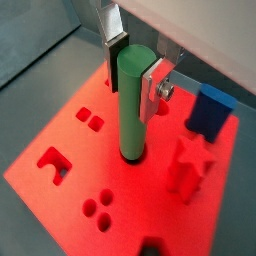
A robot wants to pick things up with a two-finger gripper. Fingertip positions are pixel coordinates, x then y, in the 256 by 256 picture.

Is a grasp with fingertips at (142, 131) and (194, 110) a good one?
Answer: No

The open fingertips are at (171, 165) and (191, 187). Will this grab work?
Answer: No

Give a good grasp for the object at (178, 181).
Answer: [[162, 152], [212, 193]]

